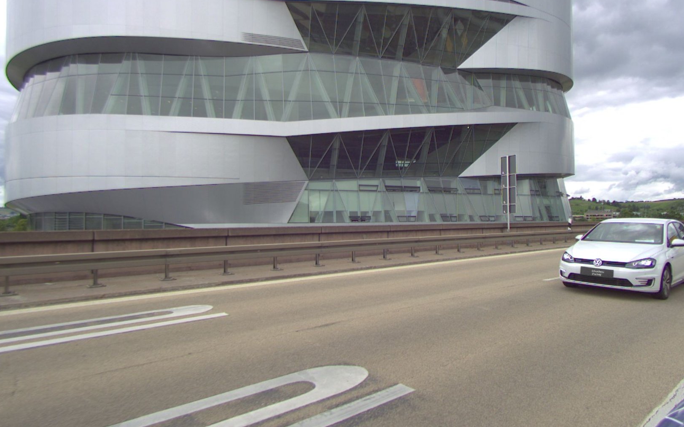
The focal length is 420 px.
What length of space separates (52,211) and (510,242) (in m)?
44.6

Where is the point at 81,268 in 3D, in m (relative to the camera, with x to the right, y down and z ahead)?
(-4.73, 0.97, 7.62)

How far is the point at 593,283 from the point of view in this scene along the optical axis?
8.13 m

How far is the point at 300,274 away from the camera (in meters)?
10.0

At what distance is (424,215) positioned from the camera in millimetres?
51116

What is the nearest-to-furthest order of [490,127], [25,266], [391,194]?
1. [25,266]
2. [391,194]
3. [490,127]

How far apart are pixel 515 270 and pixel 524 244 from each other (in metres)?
8.87

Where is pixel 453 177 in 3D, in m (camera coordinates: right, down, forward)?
(14.70, -4.49, 54.70)

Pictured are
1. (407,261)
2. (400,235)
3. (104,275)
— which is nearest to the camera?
(104,275)

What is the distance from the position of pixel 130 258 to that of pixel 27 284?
6.33ft

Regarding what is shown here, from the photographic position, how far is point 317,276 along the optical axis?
32.4ft

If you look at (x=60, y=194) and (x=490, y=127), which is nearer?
(x=60, y=194)

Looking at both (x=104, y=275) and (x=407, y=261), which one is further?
(x=407, y=261)

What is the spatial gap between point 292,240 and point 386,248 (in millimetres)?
3059

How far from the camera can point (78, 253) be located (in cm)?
868

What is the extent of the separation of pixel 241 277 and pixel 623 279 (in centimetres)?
748

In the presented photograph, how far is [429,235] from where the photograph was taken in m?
16.0

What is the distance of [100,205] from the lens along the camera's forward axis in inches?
1628

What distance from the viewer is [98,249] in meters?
8.95

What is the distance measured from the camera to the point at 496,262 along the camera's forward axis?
12.8m

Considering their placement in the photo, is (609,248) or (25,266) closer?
(25,266)

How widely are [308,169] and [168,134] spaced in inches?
576

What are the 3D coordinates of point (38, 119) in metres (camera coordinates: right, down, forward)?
(-29.92, -8.96, 41.21)
